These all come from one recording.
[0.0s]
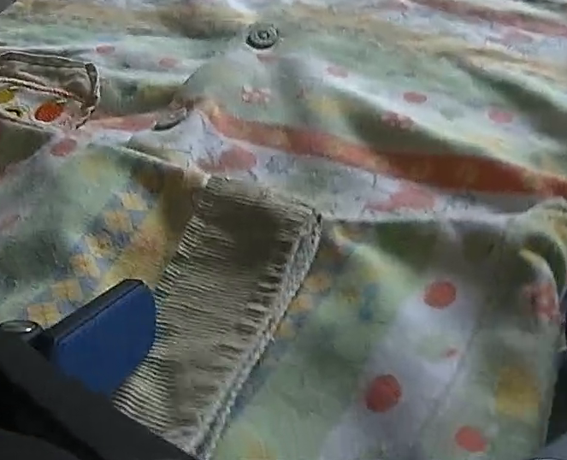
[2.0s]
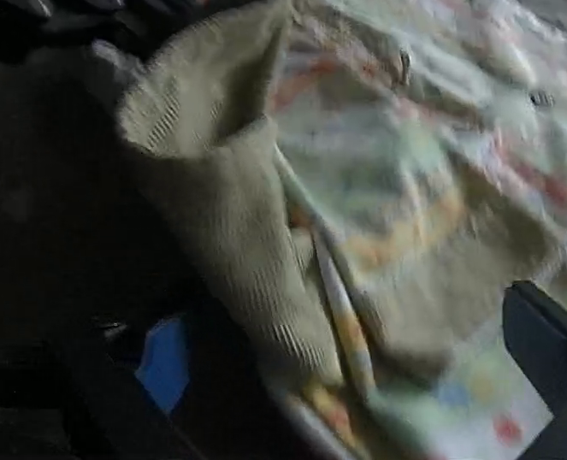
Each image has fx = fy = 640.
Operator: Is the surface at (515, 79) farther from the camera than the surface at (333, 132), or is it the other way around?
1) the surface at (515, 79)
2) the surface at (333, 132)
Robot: 1
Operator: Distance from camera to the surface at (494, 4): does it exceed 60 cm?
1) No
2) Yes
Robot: 1
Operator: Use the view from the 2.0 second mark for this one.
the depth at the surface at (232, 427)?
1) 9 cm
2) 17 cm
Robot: 2
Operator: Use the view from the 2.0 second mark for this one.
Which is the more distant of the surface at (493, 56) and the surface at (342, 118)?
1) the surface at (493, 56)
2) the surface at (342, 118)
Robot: 1
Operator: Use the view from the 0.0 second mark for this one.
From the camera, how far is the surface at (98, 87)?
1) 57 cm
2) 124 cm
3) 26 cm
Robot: 3
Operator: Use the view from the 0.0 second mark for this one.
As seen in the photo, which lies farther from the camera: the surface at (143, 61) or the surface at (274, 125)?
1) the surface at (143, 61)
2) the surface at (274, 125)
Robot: 1
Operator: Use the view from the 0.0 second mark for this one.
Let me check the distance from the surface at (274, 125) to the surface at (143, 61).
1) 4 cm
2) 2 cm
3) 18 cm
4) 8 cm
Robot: 4
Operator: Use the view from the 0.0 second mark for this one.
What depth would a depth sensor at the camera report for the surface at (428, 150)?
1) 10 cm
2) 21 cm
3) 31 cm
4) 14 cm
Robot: 2
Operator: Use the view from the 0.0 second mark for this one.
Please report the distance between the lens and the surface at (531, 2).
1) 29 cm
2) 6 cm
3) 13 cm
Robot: 1
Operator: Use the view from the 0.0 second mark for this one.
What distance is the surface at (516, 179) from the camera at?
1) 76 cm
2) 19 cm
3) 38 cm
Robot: 2
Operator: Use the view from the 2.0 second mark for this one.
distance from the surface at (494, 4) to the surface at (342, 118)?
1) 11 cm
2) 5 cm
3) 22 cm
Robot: 3
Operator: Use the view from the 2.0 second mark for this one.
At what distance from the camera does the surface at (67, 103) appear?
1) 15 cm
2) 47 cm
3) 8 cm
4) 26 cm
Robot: 4
